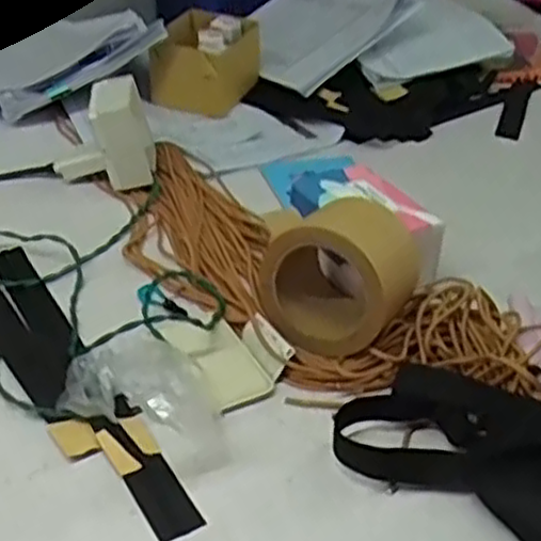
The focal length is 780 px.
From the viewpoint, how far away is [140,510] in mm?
482

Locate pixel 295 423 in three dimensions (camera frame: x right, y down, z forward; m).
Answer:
(0.018, 0.109, 0.552)

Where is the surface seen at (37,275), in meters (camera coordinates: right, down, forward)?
(-0.200, 0.005, 0.681)

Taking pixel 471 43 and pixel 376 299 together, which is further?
pixel 471 43

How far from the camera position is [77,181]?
80.9 centimetres

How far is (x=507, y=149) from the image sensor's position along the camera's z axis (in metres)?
0.962

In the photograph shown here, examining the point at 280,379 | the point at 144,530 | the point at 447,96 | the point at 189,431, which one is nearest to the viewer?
the point at 144,530

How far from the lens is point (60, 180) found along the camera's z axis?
80.6cm

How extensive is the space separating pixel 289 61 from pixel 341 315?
1.690 ft

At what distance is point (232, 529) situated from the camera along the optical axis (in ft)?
1.553

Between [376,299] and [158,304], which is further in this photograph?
[158,304]

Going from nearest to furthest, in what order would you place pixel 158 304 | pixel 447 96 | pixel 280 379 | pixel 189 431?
pixel 189 431 < pixel 280 379 < pixel 158 304 < pixel 447 96

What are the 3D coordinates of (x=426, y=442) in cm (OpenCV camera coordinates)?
(11.0, 12.1, 53.8)

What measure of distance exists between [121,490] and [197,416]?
6.9 centimetres

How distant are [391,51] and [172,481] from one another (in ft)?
2.374

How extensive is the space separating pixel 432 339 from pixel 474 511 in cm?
14.9

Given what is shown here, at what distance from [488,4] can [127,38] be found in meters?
0.540

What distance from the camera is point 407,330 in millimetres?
601

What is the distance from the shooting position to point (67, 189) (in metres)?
0.795

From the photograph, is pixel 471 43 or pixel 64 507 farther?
pixel 471 43

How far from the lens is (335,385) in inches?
22.55

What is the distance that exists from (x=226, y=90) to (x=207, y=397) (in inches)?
20.81

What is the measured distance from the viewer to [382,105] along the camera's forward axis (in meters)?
0.994
